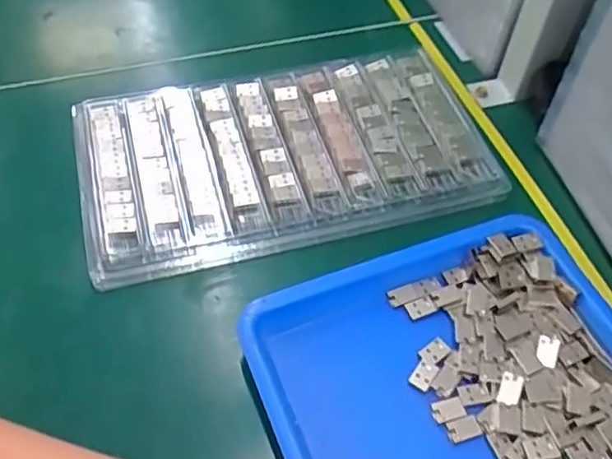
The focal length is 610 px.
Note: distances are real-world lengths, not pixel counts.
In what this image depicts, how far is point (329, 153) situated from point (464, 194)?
10.2cm

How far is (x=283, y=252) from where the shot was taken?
1.369ft

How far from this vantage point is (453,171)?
450mm

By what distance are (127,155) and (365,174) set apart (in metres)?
0.172

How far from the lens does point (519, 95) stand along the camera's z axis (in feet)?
1.677

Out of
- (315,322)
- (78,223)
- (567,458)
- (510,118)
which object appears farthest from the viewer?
(510,118)

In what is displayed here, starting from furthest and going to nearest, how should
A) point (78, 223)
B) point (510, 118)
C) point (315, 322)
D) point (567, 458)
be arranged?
point (510, 118) → point (78, 223) → point (315, 322) → point (567, 458)

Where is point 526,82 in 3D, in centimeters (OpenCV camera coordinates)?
(17.9, -11.9, 50.0)

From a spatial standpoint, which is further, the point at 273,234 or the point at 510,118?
the point at 510,118

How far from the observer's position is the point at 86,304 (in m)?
0.392

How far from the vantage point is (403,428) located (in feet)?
1.134

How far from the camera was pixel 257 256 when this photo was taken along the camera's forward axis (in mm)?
414

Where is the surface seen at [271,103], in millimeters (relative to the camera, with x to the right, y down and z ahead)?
(-27, -99, 483)

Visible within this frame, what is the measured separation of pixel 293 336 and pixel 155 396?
0.088 meters

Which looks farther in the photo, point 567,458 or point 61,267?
point 61,267

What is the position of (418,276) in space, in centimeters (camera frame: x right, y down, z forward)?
(7.3, 3.1, 40.1)

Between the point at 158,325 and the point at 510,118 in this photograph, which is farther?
the point at 510,118

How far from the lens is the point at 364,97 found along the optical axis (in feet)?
1.609

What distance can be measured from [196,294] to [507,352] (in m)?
0.196

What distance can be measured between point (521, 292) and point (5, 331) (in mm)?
320

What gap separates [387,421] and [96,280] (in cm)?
20.2

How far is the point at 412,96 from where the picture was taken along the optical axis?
0.493 meters

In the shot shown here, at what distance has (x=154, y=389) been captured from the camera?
0.360 meters
